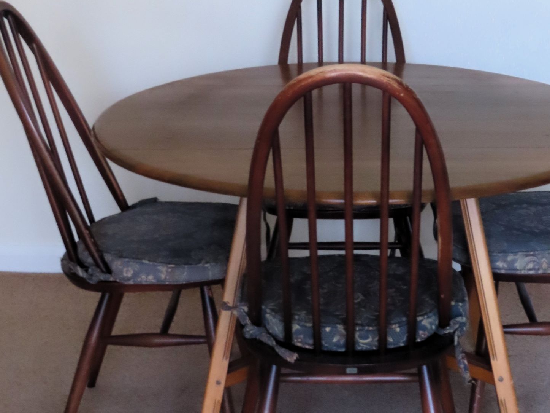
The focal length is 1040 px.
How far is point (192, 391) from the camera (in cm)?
264.3
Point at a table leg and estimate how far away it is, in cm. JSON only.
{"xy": [218, 362], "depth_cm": 219.6}
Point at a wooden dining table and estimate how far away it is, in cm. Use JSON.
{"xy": [462, 121], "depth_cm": 219.0}
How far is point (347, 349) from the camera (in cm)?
196.4
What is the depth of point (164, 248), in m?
2.266
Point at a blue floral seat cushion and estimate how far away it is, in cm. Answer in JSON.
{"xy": [362, 302], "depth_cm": 203.5}
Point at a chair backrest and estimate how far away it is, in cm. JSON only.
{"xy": [419, 145], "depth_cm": 176.1}
